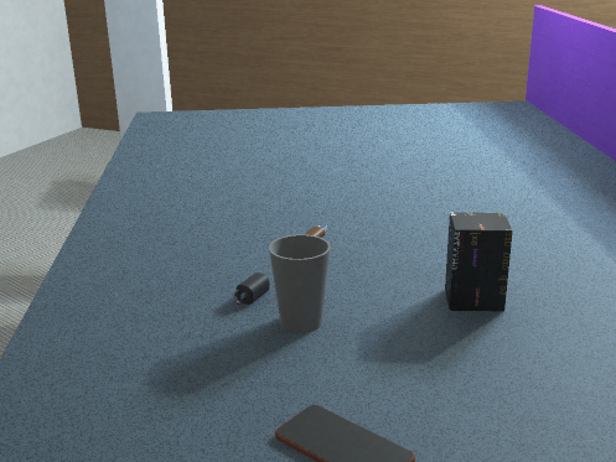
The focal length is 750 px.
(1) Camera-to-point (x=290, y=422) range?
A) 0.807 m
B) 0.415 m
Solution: A)
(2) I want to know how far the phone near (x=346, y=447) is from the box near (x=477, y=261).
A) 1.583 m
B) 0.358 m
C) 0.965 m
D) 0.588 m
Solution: B)
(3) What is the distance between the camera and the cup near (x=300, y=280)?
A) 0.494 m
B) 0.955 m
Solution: B)
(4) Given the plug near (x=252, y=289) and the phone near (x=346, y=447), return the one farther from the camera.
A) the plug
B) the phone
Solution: A)
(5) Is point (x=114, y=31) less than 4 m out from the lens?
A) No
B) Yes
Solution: B)
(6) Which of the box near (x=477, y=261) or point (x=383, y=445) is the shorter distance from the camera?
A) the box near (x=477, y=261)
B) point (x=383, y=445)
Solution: B)
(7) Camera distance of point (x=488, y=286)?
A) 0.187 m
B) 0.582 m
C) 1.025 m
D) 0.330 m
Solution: C)
